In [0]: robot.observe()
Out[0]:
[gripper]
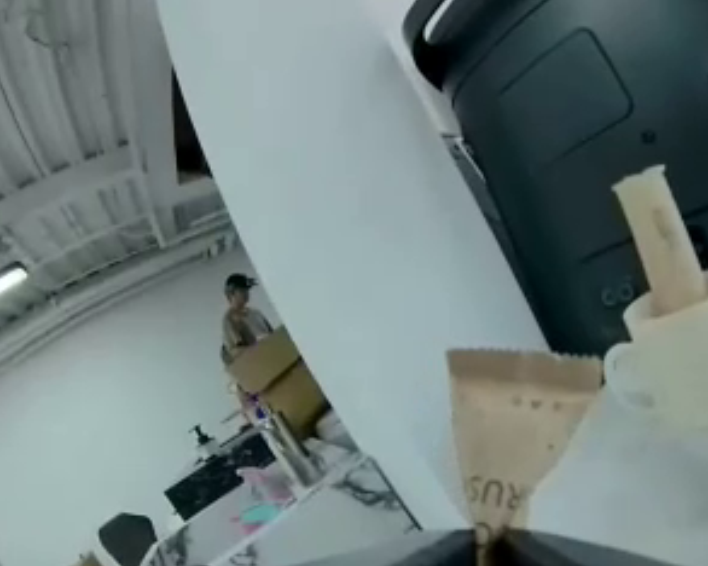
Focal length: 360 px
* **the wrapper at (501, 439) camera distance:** 3.7 inches
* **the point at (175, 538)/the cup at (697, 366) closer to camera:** the cup at (697, 366)
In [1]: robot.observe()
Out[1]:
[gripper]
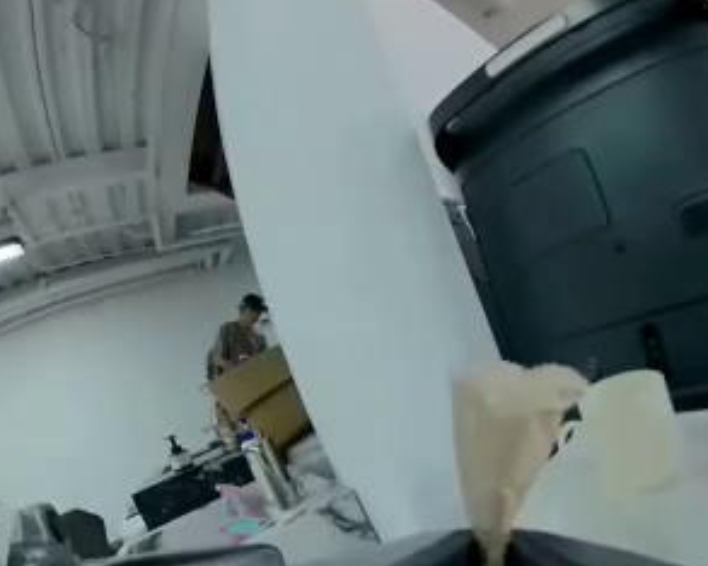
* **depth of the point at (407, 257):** 20.2 inches
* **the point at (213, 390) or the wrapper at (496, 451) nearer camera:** the wrapper at (496, 451)
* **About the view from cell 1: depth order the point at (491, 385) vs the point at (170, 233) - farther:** the point at (170, 233)
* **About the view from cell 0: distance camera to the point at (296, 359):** 64.0 inches
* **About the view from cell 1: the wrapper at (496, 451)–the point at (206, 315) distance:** 150.3 inches
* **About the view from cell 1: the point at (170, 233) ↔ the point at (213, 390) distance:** 82.1 inches
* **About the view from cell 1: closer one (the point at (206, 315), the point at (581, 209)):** the point at (581, 209)
